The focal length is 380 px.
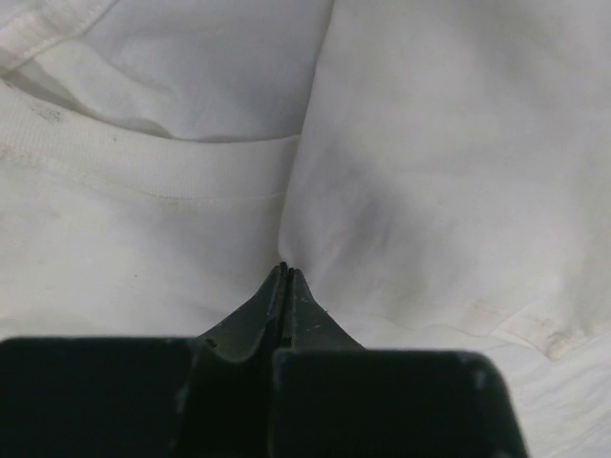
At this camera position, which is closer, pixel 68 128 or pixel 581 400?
pixel 68 128

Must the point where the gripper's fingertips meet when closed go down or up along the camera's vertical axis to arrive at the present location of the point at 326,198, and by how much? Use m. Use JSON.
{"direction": "up", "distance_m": 0.031}

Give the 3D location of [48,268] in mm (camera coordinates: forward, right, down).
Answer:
(149, -103, 15)

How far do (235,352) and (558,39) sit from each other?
14.1cm

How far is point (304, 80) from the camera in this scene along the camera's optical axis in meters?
0.120

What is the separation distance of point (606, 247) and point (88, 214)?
9.12 inches

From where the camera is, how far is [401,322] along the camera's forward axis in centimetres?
19.2

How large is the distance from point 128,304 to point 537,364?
0.834 ft

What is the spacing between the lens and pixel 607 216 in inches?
6.67

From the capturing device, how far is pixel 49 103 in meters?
0.116

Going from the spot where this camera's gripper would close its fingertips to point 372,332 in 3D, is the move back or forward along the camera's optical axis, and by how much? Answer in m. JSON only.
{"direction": "forward", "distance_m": 0.050}

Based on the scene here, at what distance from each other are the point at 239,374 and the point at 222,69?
99 mm

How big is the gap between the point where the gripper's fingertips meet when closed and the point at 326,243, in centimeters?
2.2

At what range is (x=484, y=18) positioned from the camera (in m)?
0.116

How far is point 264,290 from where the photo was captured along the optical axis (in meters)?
0.115

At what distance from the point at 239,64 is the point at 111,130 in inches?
1.90

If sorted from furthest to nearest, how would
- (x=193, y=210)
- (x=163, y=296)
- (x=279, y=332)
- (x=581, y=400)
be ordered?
(x=581, y=400) > (x=163, y=296) > (x=193, y=210) > (x=279, y=332)

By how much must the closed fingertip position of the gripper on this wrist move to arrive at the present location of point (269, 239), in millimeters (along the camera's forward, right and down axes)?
(7, -8, -14)

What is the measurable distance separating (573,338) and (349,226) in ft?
0.509

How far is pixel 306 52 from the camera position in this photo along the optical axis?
11.5 cm

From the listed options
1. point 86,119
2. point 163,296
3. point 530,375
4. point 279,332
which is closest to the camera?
point 279,332

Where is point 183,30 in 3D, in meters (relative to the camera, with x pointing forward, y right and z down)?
(0.109, -0.035, -0.059)

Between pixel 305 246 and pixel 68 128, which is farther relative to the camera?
pixel 305 246

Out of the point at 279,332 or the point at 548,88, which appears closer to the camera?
the point at 279,332

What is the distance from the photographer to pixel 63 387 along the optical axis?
0.102 ft

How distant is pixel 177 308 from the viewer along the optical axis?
170 millimetres

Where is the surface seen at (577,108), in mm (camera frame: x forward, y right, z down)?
(139, 103, -46)
